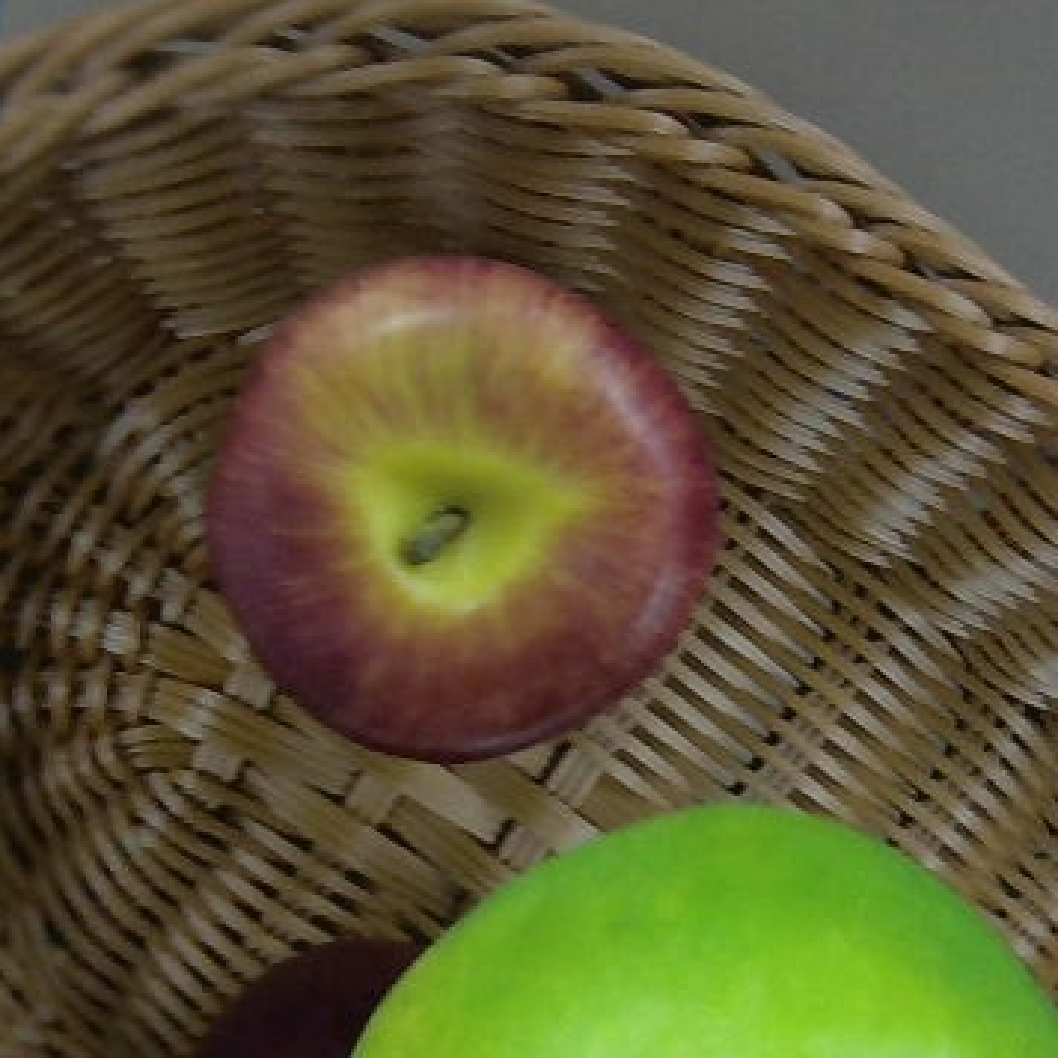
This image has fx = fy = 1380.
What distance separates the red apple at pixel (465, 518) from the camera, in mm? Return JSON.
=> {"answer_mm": 192}
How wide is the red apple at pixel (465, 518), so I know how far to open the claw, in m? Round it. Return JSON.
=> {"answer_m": 0.07}
